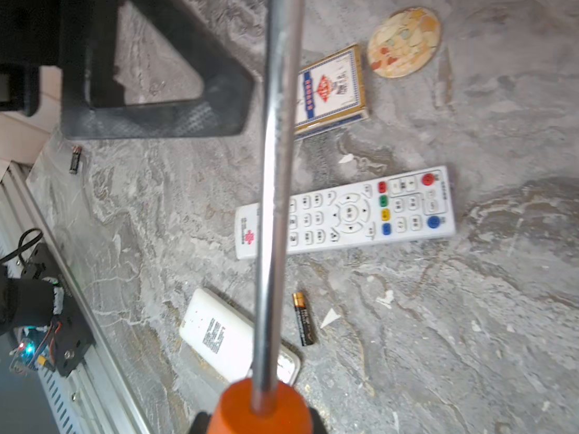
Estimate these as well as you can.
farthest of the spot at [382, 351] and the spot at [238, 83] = spot at [382, 351]
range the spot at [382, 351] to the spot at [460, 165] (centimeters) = 14.7
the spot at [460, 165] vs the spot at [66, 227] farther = spot at [66, 227]
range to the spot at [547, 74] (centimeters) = 27.2
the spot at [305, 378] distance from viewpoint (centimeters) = 29.9
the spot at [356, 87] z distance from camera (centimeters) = 31.3
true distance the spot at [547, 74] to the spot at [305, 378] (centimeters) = 28.1
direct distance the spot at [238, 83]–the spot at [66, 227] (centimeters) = 52.5
